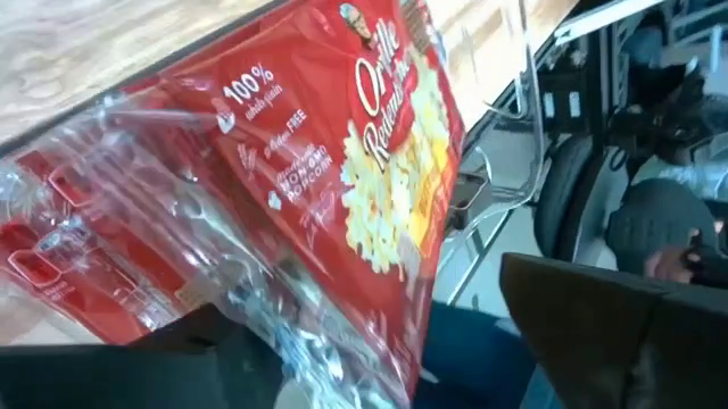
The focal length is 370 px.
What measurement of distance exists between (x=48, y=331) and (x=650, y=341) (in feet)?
0.707

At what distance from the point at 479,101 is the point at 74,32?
0.355 metres

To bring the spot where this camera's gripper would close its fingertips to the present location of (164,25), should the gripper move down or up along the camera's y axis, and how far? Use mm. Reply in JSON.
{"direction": "up", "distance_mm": 110}

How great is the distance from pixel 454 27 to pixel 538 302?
324 mm

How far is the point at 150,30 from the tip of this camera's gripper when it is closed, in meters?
0.171

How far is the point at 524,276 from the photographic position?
0.095 metres

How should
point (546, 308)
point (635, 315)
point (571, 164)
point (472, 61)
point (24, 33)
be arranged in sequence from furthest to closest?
point (571, 164) → point (472, 61) → point (24, 33) → point (546, 308) → point (635, 315)

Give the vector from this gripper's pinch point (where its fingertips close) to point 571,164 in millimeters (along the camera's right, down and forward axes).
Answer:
(539, -139, 875)

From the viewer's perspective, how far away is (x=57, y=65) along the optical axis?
0.507 feet

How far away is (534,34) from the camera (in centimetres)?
47.3

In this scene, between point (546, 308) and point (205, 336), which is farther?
point (546, 308)

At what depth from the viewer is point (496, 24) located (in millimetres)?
404

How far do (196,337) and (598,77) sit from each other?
785 millimetres

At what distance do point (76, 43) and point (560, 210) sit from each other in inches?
42.58

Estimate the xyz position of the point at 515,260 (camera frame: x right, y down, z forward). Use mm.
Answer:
(41, 15, 102)

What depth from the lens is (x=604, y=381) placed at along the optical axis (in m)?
0.068

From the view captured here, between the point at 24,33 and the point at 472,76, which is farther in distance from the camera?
the point at 472,76

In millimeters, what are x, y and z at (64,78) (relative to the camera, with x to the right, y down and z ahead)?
(-131, -56, 157)

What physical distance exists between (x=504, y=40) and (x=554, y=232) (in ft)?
2.483

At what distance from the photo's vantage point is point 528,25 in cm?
45.2

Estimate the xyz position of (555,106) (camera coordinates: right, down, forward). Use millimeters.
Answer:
(386, -210, 750)

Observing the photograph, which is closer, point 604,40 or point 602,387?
point 602,387

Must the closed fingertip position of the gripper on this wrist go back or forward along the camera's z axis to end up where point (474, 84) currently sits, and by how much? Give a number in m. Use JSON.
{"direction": "forward", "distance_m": 0.281}

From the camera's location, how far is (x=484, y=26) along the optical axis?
38.5 cm

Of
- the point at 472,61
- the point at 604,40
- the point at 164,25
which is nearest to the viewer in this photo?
the point at 164,25

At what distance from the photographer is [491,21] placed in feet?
1.300

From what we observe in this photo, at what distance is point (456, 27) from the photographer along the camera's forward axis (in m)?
0.349
